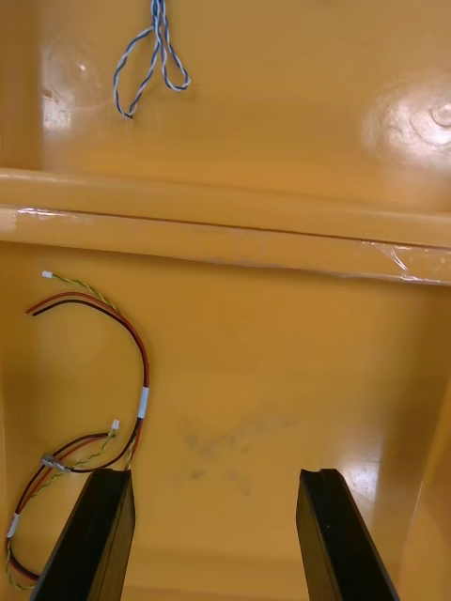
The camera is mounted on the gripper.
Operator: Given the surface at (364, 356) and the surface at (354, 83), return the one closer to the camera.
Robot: surface at (354, 83)
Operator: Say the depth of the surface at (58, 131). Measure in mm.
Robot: 211
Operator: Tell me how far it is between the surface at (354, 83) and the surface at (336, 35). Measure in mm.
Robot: 26
